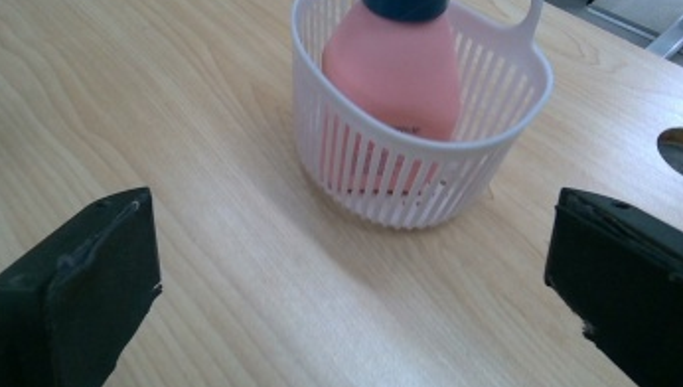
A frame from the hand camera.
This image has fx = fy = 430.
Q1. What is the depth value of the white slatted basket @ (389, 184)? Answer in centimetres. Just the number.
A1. 21.1

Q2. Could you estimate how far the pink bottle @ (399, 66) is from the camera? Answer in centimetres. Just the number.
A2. 18.9

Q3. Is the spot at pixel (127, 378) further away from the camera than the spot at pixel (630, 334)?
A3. yes

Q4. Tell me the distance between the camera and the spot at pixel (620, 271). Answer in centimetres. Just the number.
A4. 7.6

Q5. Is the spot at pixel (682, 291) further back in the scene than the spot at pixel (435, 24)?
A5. no

